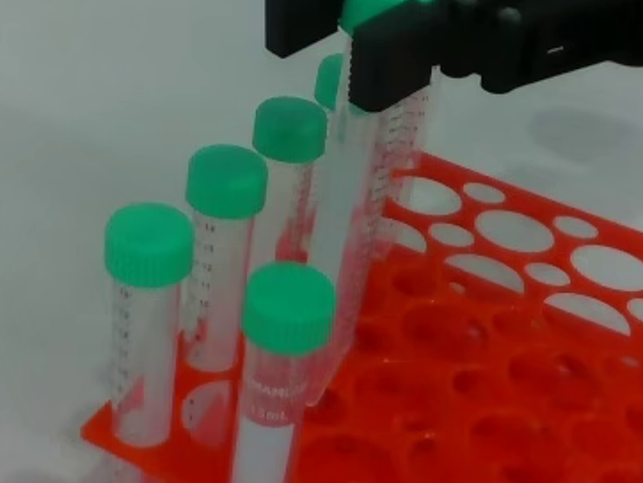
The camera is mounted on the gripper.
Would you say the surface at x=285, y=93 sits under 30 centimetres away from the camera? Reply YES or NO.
NO
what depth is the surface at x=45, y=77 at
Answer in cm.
54.6 centimetres
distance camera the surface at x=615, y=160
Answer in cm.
57.3 centimetres
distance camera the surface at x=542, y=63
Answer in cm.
25.1 centimetres
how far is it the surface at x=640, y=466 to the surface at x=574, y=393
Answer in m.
0.035 metres
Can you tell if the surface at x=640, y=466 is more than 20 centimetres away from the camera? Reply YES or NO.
YES
